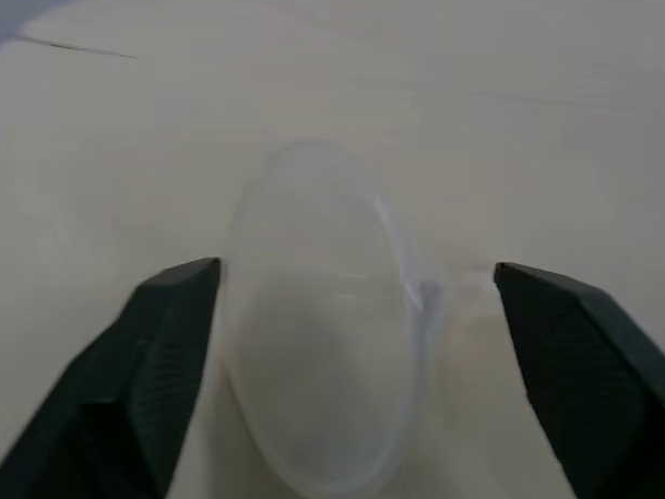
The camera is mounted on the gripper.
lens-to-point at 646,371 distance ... 2.3 inches
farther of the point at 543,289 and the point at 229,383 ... The point at 229,383
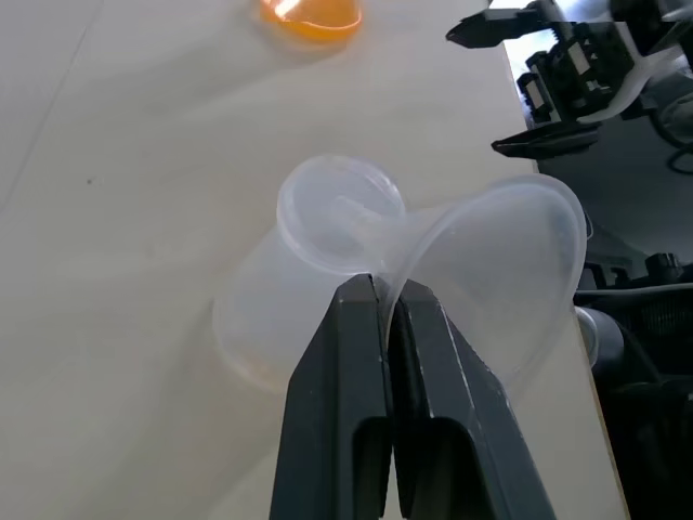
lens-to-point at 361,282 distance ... 3.4 inches
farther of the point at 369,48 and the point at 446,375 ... The point at 369,48
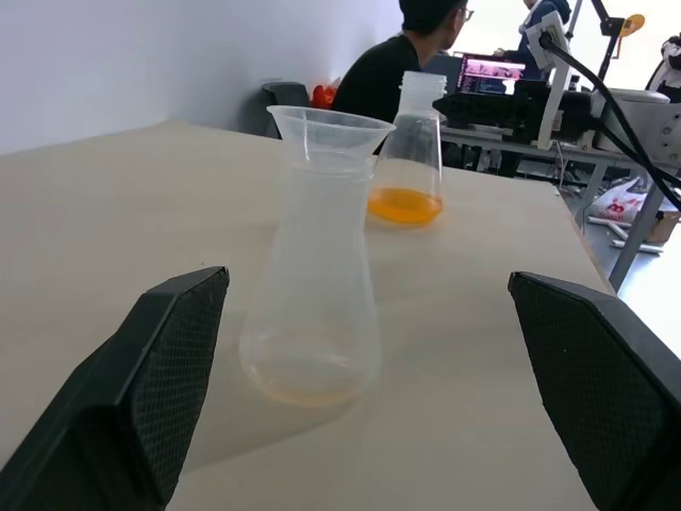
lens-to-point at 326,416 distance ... 8.9 inches
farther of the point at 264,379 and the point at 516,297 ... The point at 264,379
